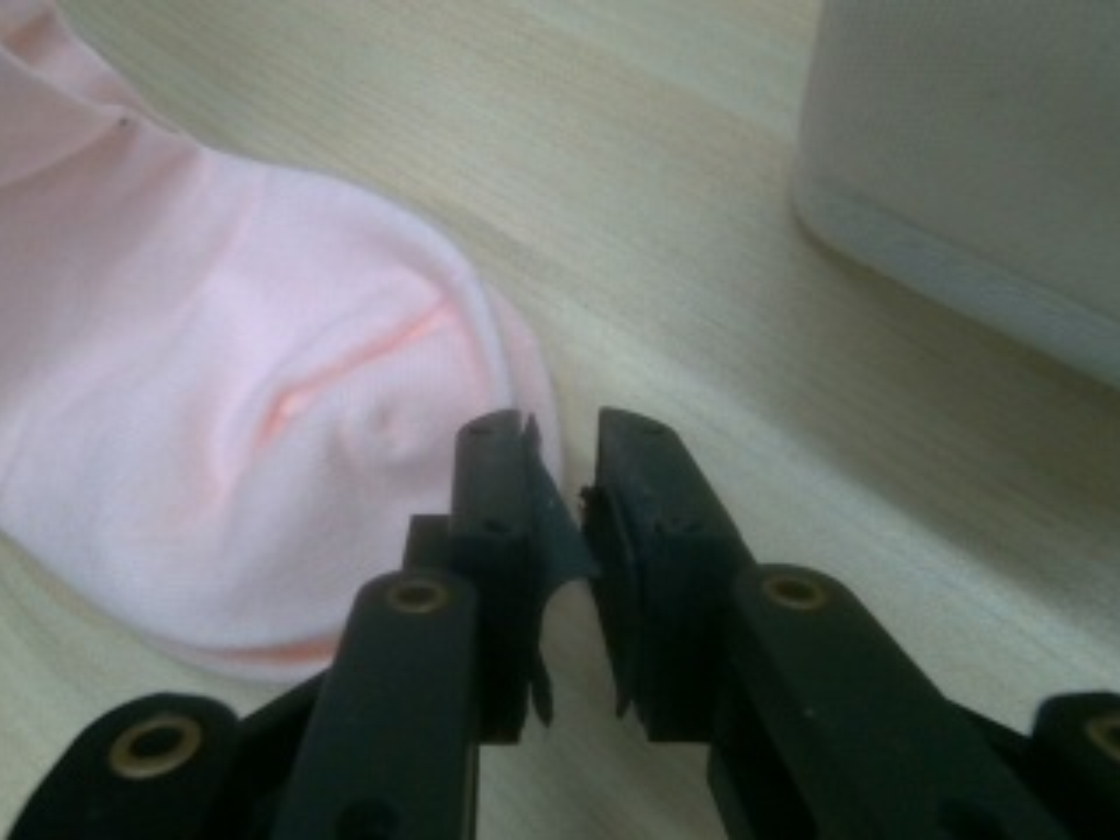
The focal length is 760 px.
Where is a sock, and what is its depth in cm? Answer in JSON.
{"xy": [152, 404], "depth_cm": 12.2}
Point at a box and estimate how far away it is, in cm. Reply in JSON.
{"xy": [1027, 194], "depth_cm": 8.7}
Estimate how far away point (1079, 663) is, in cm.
9.5
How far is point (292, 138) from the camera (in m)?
0.152
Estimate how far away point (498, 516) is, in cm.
7.3
